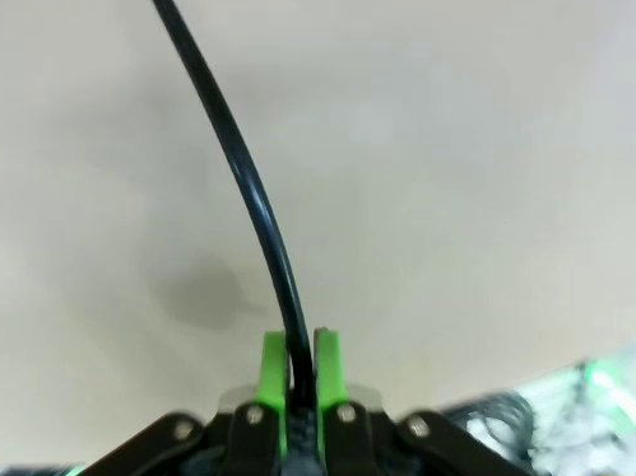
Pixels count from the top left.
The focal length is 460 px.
Distance of the surface at 163,38 relative to the surface at 467,117? Measure in centimetres. Just the number. 15
Distance of the surface at 407,182 relative to the surface at 295,83? Measure in centimetres. Just the number. 7
Distance of the surface at 306,236 relative to the surface at 483,55? Measure in centimetres. Just the number. 13
How far off is the surface at 163,38 from whoever took this picture? Measure in centimetres. Just the number. 19
From where this photo was taken, how far away is the surface at 407,182? Measure in centimetres. Just the number. 23
what is distance of the surface at 306,236 to the camera
Measure in centimetres. Just the number. 23
